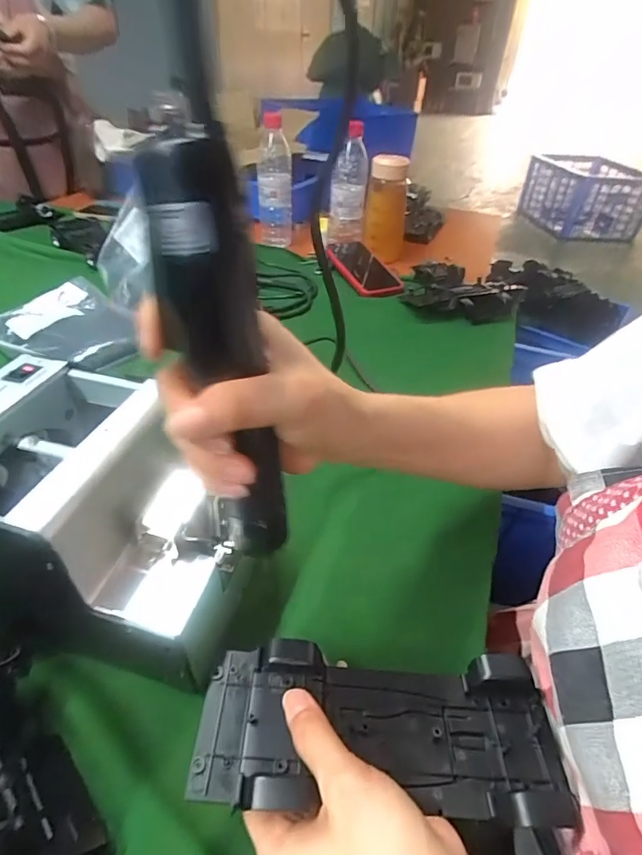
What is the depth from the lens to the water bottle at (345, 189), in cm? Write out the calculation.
Edges: (356, 120), (342, 243)
True size parallel to the image plane ≈ 23.1 cm
Apparent size = sqrt((356 - 342)^2 + (243 - 120)^2) = 124 px
Focal length ≈ 450 px
Depth = focal length * true size / apparent size = 450 * 23.1 / 124 = 83.8 cm
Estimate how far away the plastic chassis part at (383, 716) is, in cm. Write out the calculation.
Edges: (197, 728), (559, 753)
True size parallel to the image plane ≈ 19.4 cm
Apparent size = sqrt((559 - 197)^2 + (753 - 728)^2) = 363 px
Depth = focal length * true size / apparent size = 450 * 19.4 / 363 = 24.0 cm
